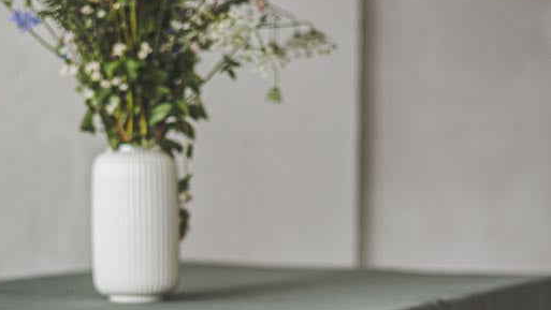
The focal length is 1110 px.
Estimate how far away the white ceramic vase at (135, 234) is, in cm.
174.0
